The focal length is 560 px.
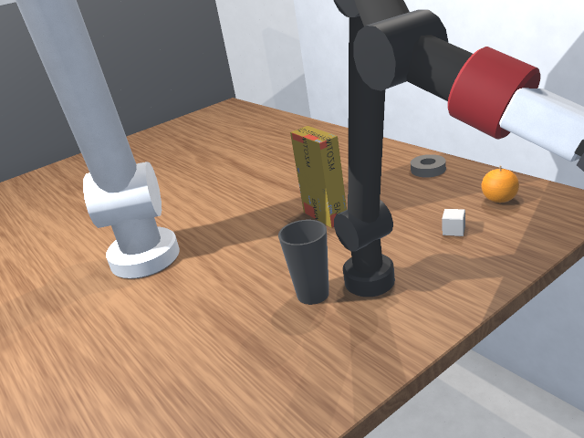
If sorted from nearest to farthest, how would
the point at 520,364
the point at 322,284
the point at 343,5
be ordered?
the point at 343,5 → the point at 322,284 → the point at 520,364

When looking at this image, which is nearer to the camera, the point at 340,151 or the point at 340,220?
the point at 340,220

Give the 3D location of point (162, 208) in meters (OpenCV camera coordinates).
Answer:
(-0.277, -0.023, 1.212)

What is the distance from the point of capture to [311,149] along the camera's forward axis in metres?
0.98

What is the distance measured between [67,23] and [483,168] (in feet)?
2.63

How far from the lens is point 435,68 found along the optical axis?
0.48m

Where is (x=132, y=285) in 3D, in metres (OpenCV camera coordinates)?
(-0.272, 0.113, 0.966)

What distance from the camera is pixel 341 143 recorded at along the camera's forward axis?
4.502 ft

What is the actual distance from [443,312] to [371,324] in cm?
10.1

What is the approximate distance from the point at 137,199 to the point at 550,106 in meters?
0.68

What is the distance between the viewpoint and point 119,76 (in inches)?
63.89

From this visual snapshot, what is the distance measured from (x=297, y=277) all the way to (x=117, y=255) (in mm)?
359

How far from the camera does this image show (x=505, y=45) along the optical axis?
4.500ft

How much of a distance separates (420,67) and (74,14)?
516mm

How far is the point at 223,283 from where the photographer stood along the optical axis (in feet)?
3.04

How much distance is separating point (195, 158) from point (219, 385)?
0.82 meters

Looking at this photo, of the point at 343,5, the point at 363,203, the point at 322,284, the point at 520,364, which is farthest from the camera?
the point at 520,364

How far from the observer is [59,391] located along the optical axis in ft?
2.50

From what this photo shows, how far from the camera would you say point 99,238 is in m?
1.14

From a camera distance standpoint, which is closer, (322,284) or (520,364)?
(322,284)

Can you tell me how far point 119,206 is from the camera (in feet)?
3.04

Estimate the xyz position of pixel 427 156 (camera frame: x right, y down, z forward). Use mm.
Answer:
(284, -131, 1185)
